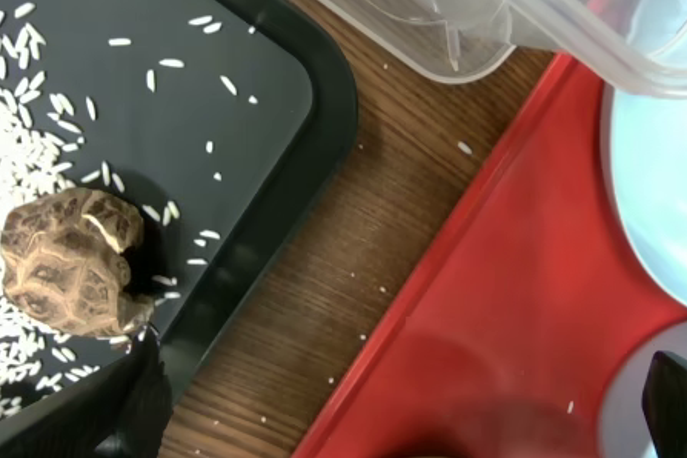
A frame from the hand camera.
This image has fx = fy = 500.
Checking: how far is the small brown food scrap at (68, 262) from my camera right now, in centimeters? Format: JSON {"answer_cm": 14.0}
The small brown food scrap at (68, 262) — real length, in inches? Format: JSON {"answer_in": 1.7}
